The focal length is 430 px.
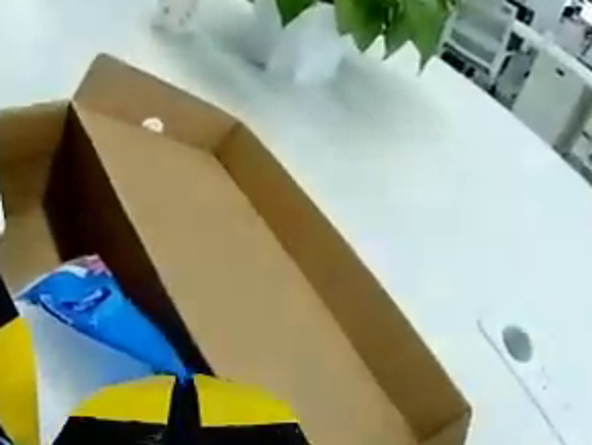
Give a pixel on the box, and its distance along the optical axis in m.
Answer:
(286, 264), 0.313 m

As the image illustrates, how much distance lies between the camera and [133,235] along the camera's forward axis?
0.197 meters

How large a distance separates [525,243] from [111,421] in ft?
1.747

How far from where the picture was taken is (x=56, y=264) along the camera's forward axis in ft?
0.844

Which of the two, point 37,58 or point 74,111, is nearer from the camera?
point 74,111

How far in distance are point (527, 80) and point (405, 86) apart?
7.830ft

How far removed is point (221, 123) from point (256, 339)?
0.703ft

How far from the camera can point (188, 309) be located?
180 mm

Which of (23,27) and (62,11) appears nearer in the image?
(23,27)

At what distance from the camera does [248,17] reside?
2.476ft

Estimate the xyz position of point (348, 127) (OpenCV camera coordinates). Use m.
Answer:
(0.069, -0.117, 0.539)

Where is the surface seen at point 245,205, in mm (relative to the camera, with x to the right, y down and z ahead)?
(-39, -13, 337)

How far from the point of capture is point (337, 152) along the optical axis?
0.488m

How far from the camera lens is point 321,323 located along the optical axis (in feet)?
0.927

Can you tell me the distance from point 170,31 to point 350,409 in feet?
1.890

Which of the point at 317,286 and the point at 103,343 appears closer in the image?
the point at 103,343

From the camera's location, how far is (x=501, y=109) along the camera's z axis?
2.818 ft

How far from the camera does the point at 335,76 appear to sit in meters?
0.654
